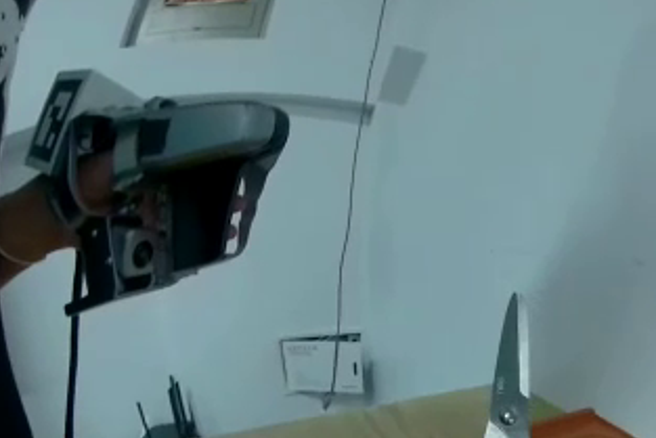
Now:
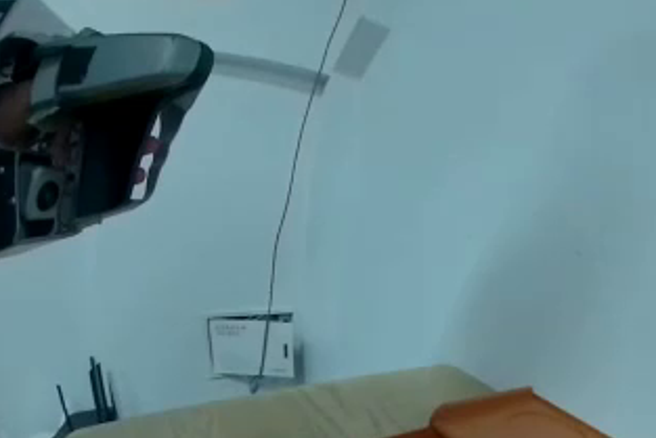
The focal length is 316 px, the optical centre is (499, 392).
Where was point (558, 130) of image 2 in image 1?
[607, 136]
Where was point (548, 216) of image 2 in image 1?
[604, 227]
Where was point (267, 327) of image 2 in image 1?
[337, 347]
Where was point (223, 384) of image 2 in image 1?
[297, 400]
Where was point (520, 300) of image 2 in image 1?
[581, 316]
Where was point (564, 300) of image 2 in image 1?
[627, 315]
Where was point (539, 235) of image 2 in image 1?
[597, 247]
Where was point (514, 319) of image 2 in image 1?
[575, 336]
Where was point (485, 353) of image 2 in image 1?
[546, 371]
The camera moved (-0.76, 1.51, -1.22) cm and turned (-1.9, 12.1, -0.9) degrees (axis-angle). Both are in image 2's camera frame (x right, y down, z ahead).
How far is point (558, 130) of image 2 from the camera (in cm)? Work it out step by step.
In image 1: (607, 136)
Lens distortion: too large to triangulate
Depth ≈ 37.2 cm
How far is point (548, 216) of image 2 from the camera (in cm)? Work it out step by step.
In image 1: (604, 227)
Lens distortion: too large to triangulate
Depth ≈ 41.0 cm
